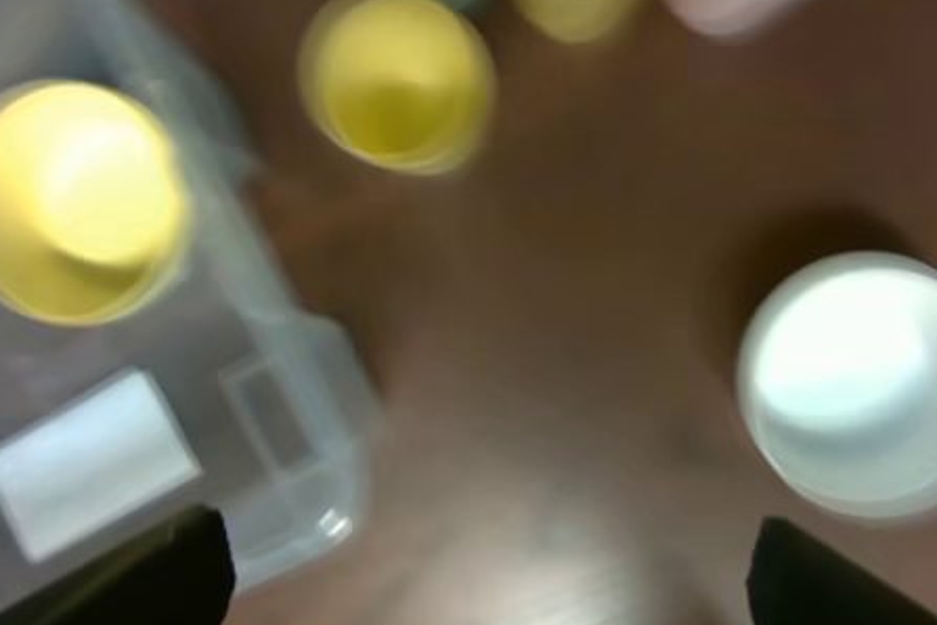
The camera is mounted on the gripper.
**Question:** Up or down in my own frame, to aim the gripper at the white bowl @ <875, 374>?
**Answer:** down

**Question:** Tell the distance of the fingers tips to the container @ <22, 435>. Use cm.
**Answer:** about 41.8 centimetres

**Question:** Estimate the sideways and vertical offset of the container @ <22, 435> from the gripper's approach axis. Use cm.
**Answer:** left 27.8 centimetres, down 16.1 centimetres

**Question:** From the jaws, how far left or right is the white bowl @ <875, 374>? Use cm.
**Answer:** right 21.1 centimetres

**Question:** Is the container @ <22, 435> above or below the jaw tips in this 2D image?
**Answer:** above

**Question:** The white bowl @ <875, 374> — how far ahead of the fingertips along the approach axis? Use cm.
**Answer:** about 24.9 centimetres

